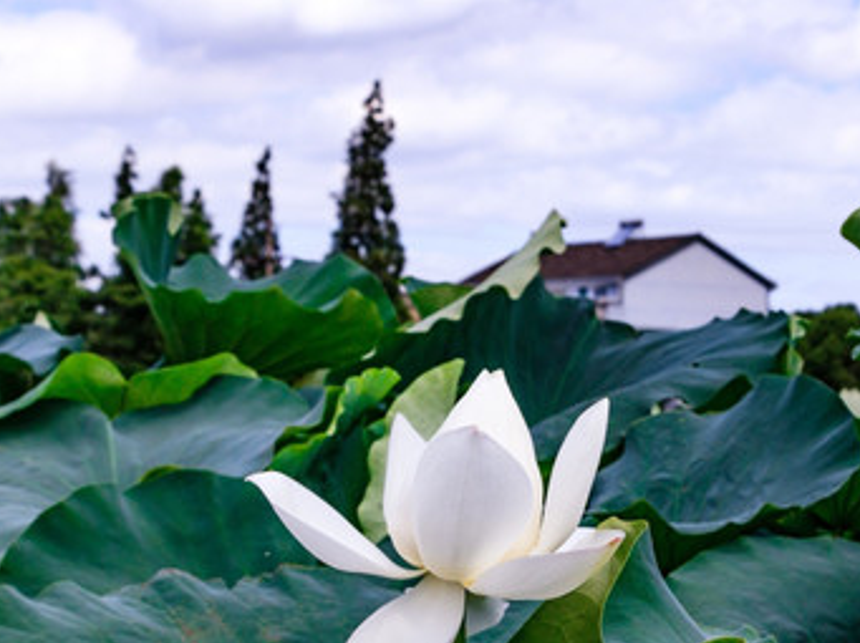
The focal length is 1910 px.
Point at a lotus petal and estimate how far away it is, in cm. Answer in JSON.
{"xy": [324, 528], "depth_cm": 101.7}
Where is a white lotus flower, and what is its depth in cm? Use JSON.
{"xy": [460, 528], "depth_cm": 101.3}
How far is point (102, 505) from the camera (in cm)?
111.2
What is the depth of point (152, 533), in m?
1.112
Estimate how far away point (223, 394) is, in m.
1.187
